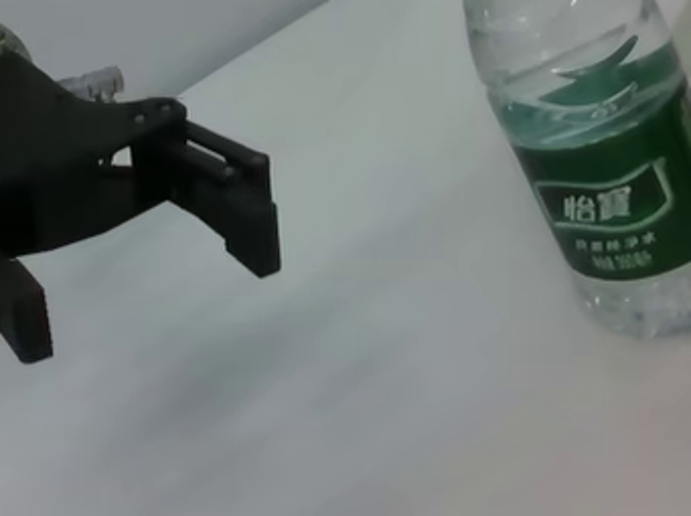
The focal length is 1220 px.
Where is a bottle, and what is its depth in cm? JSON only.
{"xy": [594, 118], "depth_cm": 38.8}
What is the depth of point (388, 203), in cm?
60.2
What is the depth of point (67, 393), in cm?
58.9
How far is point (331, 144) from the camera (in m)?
0.69
